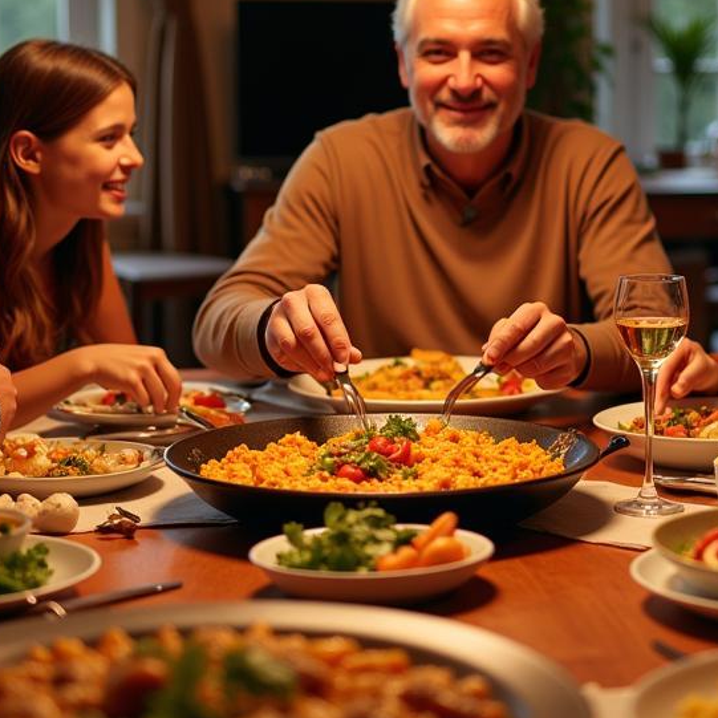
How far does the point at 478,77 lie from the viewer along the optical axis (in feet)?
9.33

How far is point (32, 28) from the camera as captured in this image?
6.56 meters

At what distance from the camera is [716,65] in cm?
684

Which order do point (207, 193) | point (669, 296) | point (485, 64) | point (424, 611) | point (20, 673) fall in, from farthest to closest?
point (207, 193) → point (485, 64) → point (669, 296) → point (424, 611) → point (20, 673)

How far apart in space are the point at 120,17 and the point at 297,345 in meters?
4.63

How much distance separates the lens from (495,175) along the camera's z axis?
293 centimetres

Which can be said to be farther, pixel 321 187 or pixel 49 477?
pixel 321 187

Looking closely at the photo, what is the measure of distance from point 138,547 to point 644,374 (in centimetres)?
58

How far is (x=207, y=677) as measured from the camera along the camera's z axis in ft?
3.09

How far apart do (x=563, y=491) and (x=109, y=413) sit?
80 cm

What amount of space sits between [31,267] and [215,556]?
1.35 m

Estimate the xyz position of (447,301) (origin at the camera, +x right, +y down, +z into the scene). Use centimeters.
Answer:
(17, -11, 291)

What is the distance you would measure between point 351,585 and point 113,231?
543 cm

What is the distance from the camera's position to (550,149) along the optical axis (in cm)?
294

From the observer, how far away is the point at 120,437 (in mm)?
2074

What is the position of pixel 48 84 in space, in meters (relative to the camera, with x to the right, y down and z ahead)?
(-0.57, -0.50, 2.83)

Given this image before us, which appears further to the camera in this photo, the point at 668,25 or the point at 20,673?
the point at 668,25

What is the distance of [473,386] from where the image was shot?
87.1 inches

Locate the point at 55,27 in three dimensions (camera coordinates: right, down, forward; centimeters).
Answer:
(-130, -142, 659)

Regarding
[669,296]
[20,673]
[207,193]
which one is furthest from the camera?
[207,193]

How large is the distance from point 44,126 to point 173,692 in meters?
2.10

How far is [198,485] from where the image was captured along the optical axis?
5.14 feet
